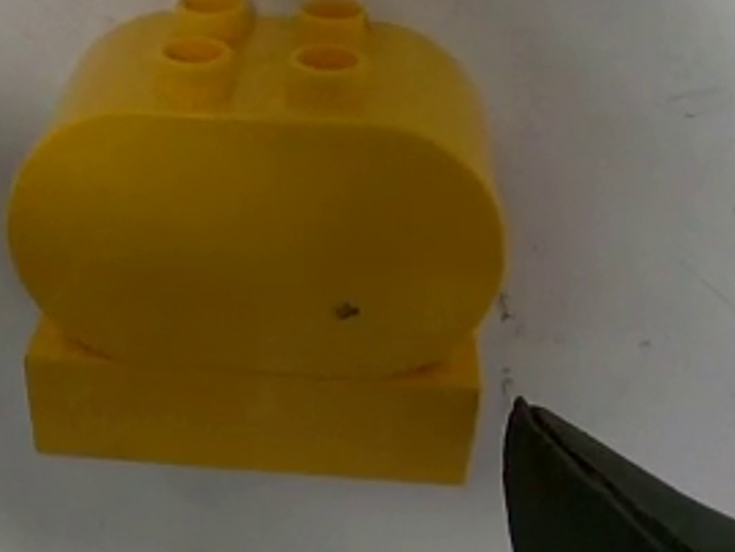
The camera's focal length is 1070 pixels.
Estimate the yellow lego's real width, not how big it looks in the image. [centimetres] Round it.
6

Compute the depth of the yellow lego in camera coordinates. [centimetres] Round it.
13

